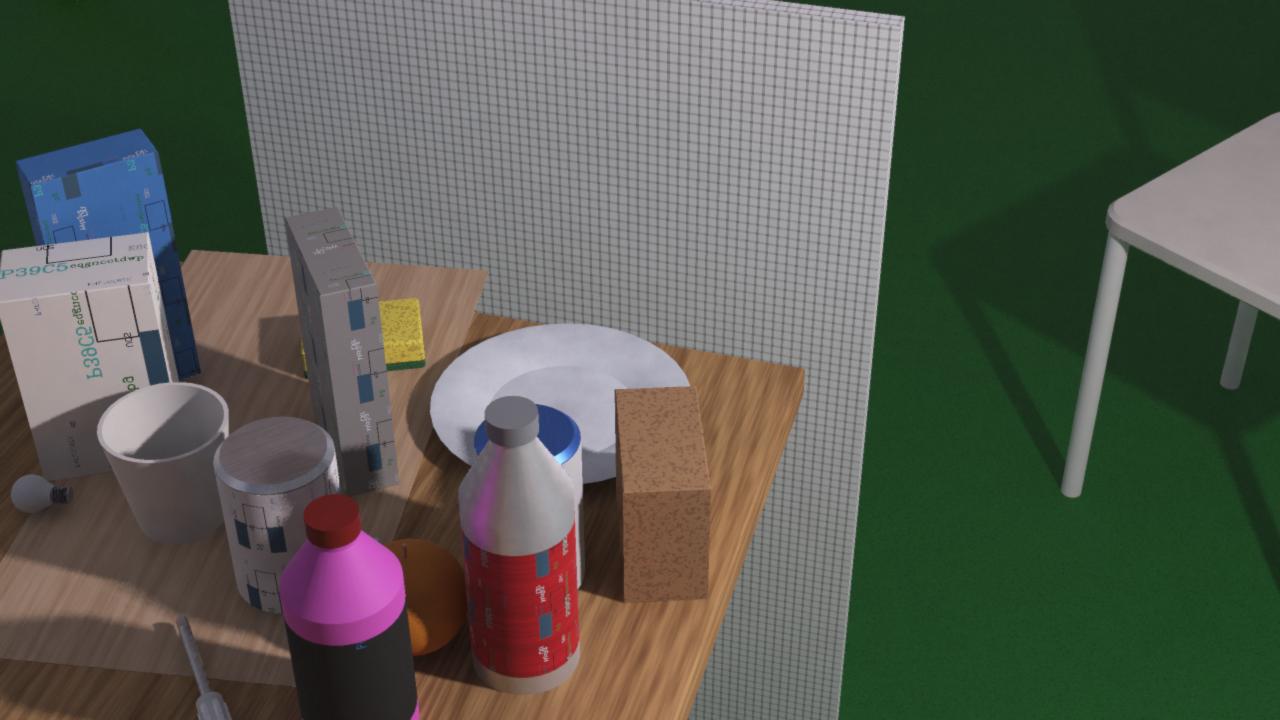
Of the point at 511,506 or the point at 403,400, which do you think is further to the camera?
the point at 403,400

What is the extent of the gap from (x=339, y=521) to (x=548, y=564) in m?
0.131

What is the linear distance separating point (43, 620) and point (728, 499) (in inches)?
18.00

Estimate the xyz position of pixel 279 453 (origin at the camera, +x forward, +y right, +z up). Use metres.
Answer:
(1.073, -0.222, -0.058)

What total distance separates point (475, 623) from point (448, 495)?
18.0 cm

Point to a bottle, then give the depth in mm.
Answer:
(519, 556), 992 mm

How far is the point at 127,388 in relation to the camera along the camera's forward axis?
1.191 metres

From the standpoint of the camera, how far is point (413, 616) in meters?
1.045

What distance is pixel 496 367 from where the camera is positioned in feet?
4.297

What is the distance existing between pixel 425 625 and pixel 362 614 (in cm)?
10.3

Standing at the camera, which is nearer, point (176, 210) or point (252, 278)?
point (252, 278)

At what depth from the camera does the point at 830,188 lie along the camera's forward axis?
1577 millimetres

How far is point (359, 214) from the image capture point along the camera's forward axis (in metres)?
1.752

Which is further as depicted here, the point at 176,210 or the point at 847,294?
the point at 176,210

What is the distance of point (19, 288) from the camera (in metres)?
1.142

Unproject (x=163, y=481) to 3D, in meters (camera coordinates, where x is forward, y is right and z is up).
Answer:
(1.123, -0.308, -0.078)

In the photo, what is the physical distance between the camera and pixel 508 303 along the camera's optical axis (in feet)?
5.786

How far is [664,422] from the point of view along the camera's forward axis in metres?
1.121

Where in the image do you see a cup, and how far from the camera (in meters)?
(164, 432), 1.190 meters
